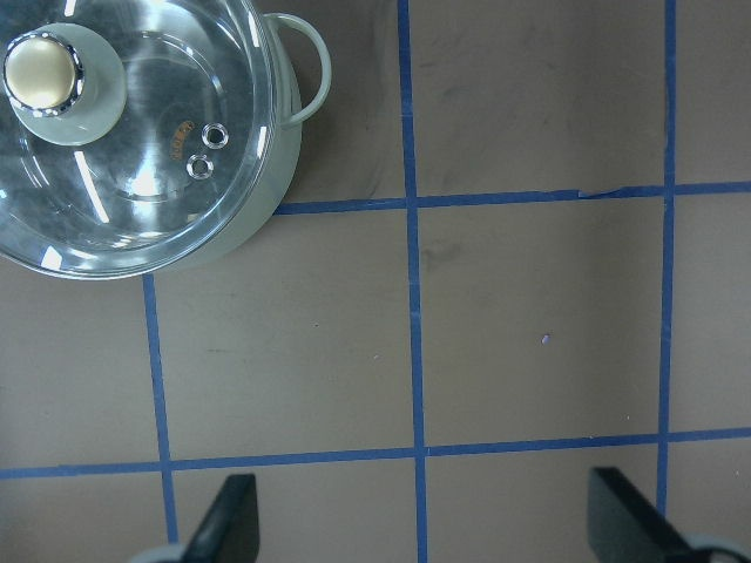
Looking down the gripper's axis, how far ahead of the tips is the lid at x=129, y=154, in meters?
0.250 m.
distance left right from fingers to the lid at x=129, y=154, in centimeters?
19.5 cm to the left.
